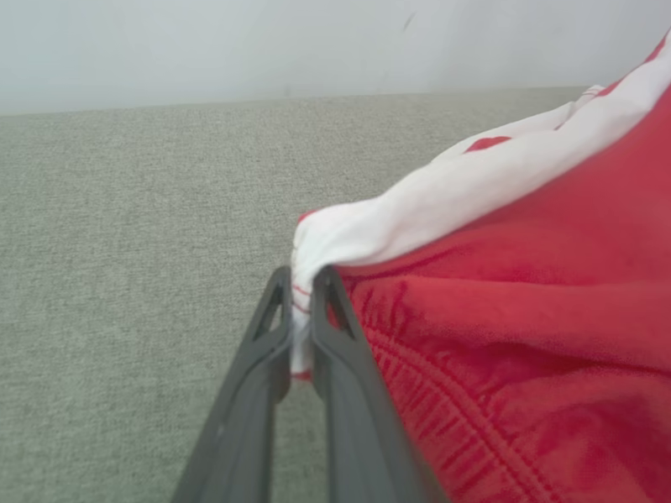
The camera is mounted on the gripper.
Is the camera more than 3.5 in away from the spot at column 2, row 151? Yes
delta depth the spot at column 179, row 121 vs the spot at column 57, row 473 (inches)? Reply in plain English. Close to 5.1 in.
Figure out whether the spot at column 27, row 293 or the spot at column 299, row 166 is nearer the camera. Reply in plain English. The spot at column 27, row 293 is closer to the camera.
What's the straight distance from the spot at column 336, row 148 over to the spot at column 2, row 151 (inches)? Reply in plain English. Estimated: 7.0 in.
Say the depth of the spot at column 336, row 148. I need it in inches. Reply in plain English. 8.9 in.
